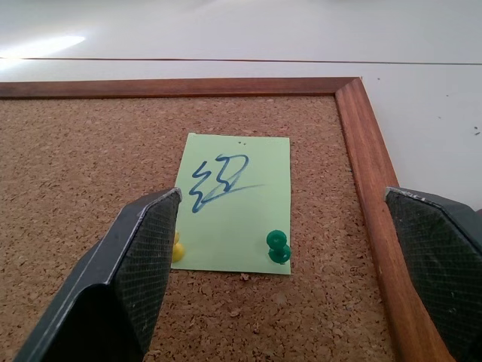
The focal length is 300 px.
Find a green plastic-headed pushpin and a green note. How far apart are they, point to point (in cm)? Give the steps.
Green plastic-headed pushpin: at (280, 252), depth ≈ 11.2 cm
Green note: at (233, 180), depth ≈ 14.4 cm
Offset in the image plane ≈ 3.2 cm
Depth offset = 14.4 - 11.2 = 3.2 cm
Total distance = √(offset in the image plane² + depth offset²) = √(3.2² + 3.2²) = 4.5 cm
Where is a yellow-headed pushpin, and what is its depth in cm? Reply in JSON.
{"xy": [179, 256], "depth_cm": 11.8}
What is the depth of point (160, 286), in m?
0.085
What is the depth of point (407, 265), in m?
0.089
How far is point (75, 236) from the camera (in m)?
0.127
